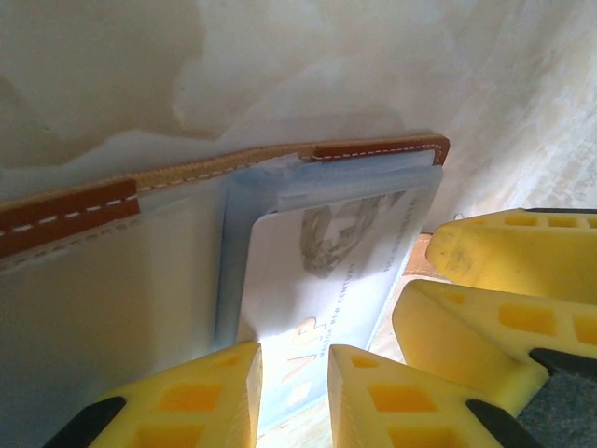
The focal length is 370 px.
- camera to the white credit card seen at (316, 270) distance pls
(in centimeters)
- 8.9 cm.
- Vertically, in the gripper's view, how far is the white credit card seen at (316, 270) from the jaws' center line (centimeters)?
- 2.4 cm up.
- How far does the white credit card seen at (316, 270) sit to either side of the jaws (centimeters)?
- 0.5 cm right.
